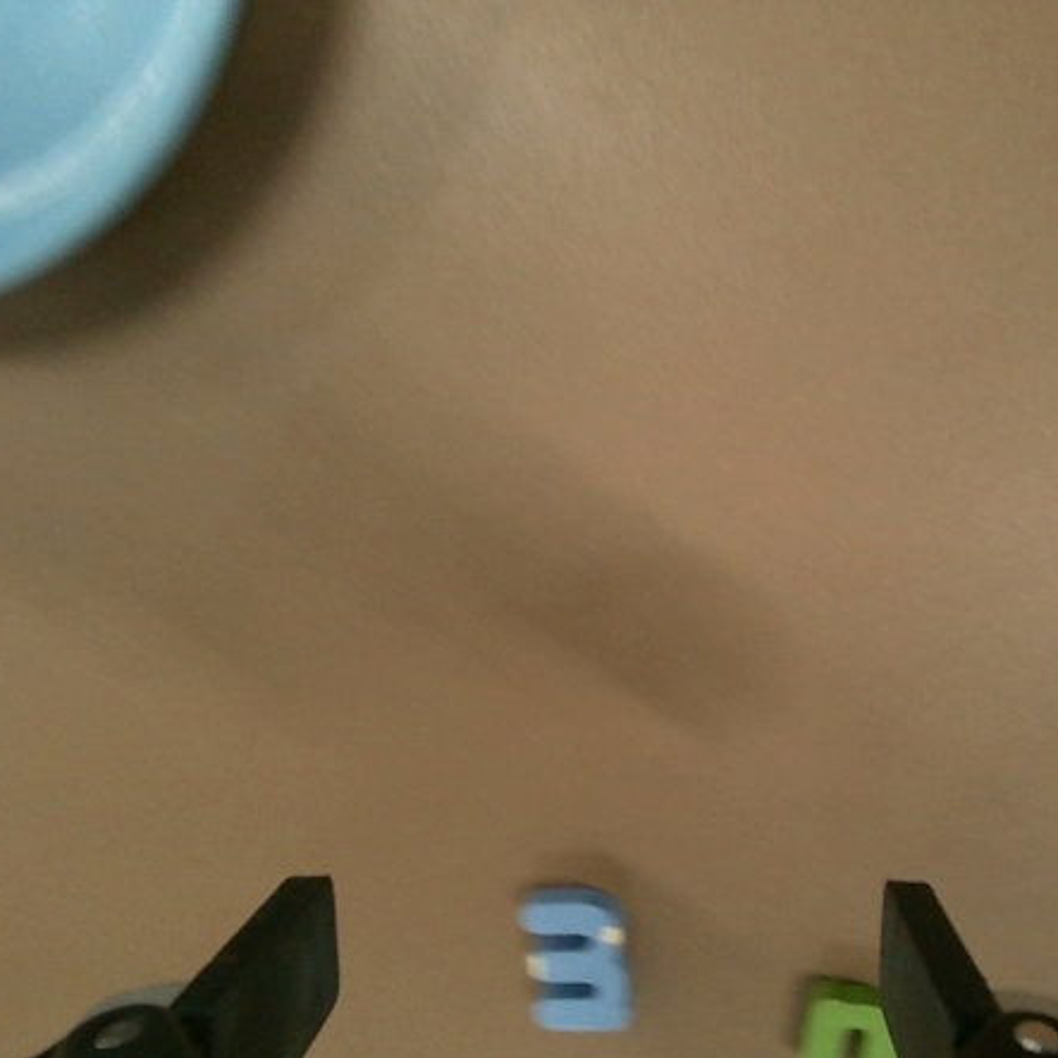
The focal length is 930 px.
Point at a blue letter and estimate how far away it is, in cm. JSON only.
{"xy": [579, 958], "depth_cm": 23.1}
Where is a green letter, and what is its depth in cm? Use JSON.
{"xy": [846, 1030], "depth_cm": 22.7}
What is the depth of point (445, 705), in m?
0.229
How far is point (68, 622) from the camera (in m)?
0.236
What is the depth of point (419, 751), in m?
0.232
